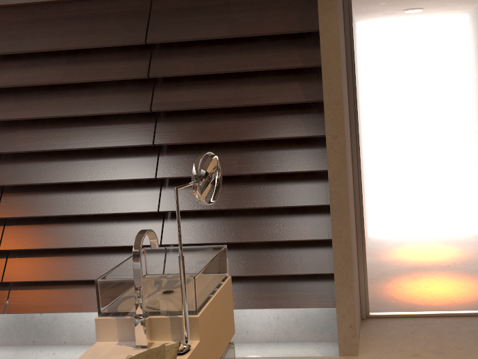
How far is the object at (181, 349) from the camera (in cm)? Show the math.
Edges: (162, 343), (189, 350)
True size ≈ 8.5 cm
Size in pixels = √((189 - 162)² + (350 - 343)²) = 28 px
Focal length ≈ 600 px
Distance from the camera = focal length · true size / size in pixels = 600 · 8.5 / 28 = 182.1 cm
